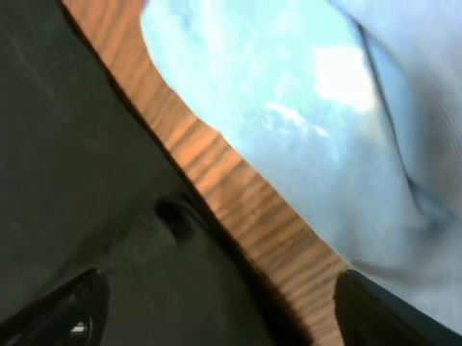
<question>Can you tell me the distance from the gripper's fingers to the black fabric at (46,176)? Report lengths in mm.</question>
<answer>162</answer>
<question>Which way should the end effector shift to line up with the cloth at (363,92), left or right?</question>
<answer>right</answer>
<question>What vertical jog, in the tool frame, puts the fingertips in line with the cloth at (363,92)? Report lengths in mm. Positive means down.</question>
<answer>-55</answer>
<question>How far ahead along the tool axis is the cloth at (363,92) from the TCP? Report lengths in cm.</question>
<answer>1.6</answer>
